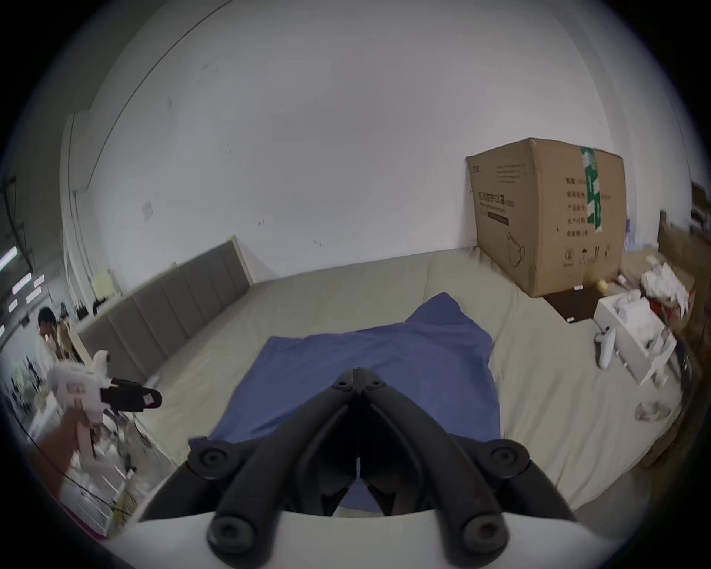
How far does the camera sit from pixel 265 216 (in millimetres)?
1204

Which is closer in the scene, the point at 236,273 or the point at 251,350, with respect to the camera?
the point at 251,350

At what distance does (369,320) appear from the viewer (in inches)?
26.42

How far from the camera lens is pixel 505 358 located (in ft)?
1.268

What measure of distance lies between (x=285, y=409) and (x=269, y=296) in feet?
2.576

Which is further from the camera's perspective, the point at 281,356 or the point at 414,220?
the point at 414,220

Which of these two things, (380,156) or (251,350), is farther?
(380,156)

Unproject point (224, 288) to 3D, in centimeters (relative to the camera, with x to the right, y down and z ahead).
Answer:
(-80.6, 2.1, 113.8)

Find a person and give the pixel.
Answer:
[47,328]

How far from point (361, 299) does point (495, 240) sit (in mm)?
656

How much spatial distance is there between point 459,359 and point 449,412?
141 millimetres

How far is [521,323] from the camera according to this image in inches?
18.06

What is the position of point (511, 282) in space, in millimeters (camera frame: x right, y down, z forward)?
(579, -8, 644)

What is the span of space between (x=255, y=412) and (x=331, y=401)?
1.525 ft

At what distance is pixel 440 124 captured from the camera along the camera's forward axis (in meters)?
0.817

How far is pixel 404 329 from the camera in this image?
1.881 feet

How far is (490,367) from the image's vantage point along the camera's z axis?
15.00 inches

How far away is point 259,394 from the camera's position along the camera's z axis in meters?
0.457

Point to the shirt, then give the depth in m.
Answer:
(385, 359), 0.496 m
